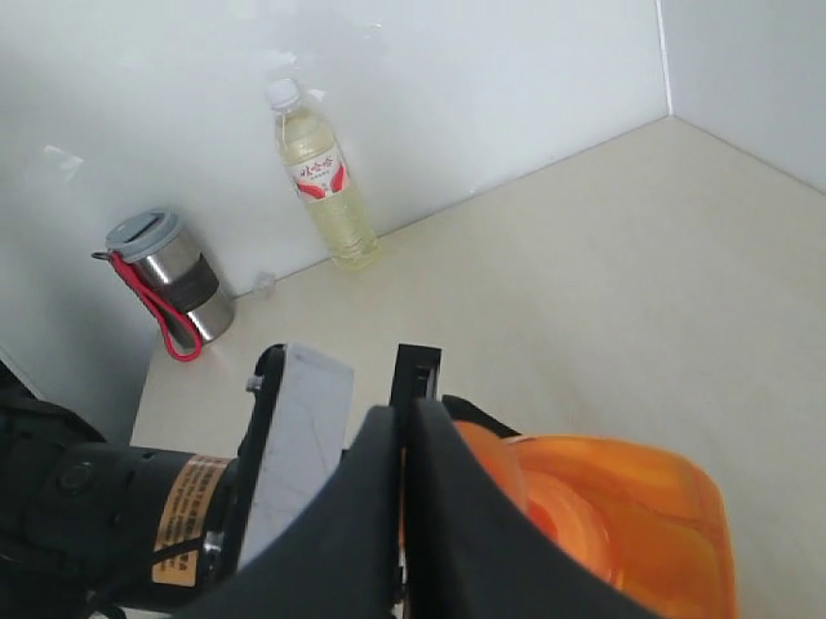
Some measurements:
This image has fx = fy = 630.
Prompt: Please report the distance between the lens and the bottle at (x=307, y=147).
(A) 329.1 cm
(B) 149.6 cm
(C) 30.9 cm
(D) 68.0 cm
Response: (D)

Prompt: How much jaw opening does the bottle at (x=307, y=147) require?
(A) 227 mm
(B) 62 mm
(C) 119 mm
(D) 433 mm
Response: (B)

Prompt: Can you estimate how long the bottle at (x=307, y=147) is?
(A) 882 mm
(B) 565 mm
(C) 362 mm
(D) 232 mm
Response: (D)

